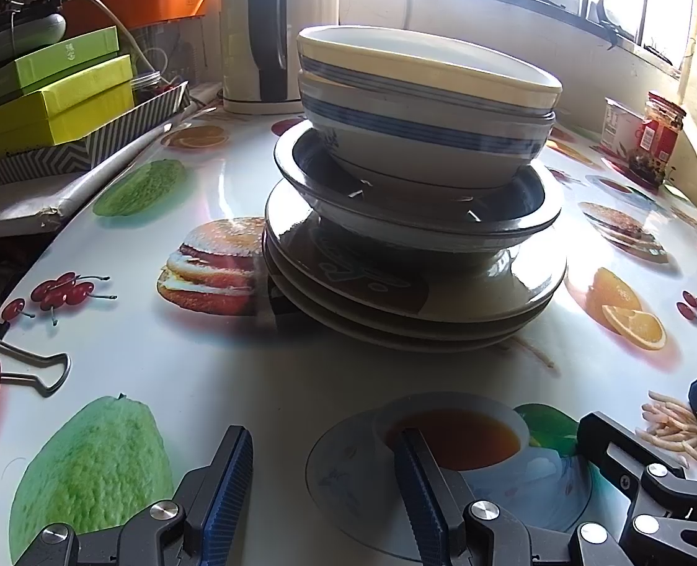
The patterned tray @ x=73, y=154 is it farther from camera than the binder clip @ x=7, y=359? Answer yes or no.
Yes.
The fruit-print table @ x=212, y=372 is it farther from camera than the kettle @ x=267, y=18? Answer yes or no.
No.
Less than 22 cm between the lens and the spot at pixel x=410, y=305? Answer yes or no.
Yes.
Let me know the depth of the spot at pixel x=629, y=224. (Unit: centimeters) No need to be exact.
28 cm.
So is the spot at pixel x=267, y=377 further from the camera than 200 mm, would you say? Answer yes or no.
No.
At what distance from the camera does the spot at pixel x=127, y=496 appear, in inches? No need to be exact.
4 in.
